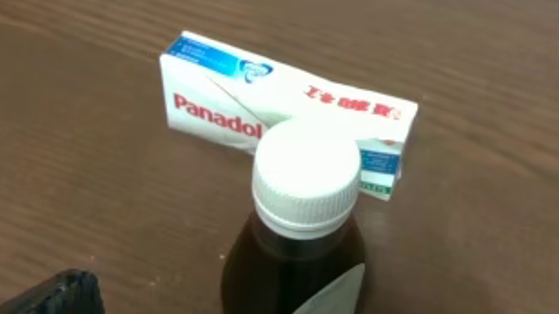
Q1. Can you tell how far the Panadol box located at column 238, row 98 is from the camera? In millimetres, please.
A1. 282 mm from the camera.

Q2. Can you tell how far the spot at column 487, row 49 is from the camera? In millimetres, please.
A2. 383 mm from the camera.

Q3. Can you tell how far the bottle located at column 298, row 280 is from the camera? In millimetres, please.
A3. 183 mm from the camera.

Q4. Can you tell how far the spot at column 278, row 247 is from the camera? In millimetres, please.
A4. 173 mm from the camera.

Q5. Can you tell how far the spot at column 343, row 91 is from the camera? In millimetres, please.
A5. 277 mm from the camera.

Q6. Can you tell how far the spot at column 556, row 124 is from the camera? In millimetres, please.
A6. 337 mm from the camera.

